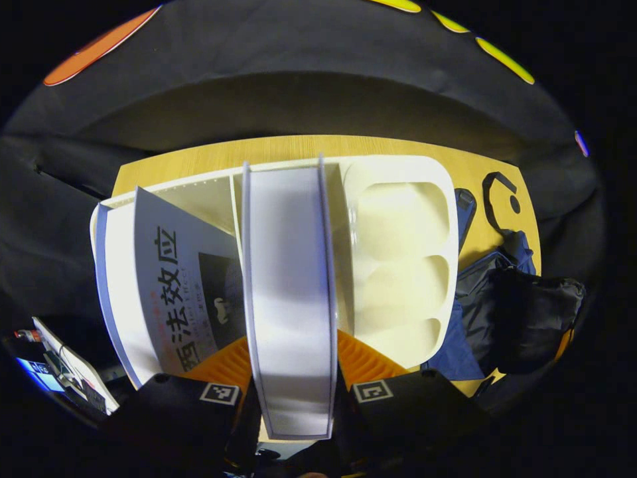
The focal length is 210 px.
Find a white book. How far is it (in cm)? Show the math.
Location: (288, 261)
Edges: (244, 302), (335, 297)
Apparent span = √((335 − 244)² + (302 − 297)²) = 91 px
Real span ≈ 4.2 cm
Distance from the camera = focal length × real span / apparent span = 210 × 4.2 / 91 = 9.7 cm
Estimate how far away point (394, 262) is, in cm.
14.8
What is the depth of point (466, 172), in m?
0.329
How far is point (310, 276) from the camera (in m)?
0.096
